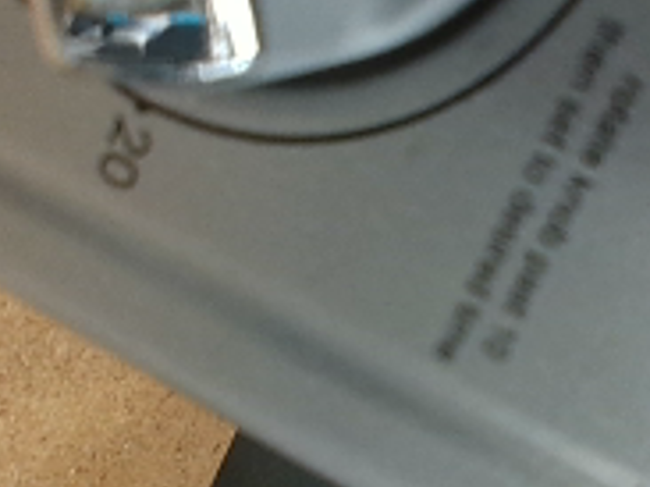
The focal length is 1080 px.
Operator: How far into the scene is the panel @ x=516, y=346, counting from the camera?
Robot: 6.3 cm.
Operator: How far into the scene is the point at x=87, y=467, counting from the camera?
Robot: 37.4 cm.
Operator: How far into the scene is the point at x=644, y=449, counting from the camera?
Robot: 6.2 cm.
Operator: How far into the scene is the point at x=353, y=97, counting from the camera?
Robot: 6.4 cm.
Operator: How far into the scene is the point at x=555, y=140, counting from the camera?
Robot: 6.1 cm.
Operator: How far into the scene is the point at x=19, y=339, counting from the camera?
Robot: 29.9 cm.
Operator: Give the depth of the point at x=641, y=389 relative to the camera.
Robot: 6.1 cm.
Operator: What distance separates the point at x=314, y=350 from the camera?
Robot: 6.7 cm.
